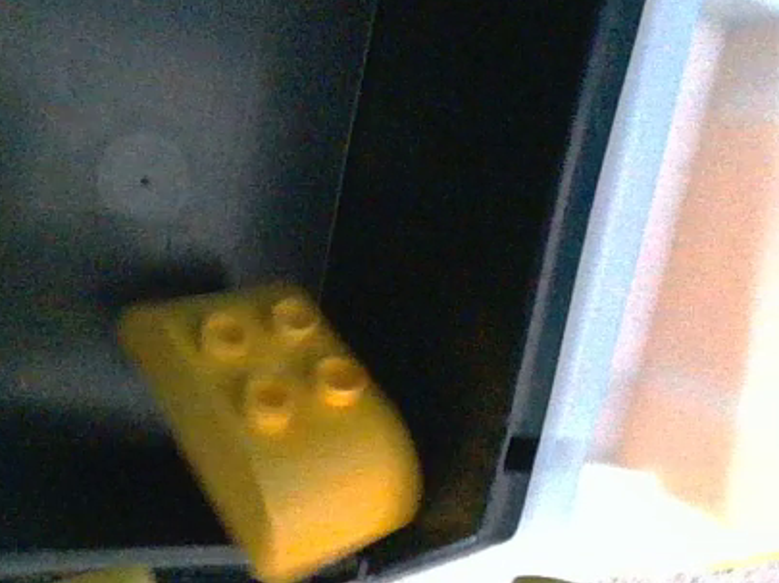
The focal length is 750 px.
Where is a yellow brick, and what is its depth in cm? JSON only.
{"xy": [281, 433], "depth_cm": 13.8}
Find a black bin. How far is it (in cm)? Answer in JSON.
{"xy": [50, 106], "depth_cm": 16.0}
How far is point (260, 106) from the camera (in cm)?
17.8
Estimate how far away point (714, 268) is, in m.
0.227
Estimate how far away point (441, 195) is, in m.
0.154
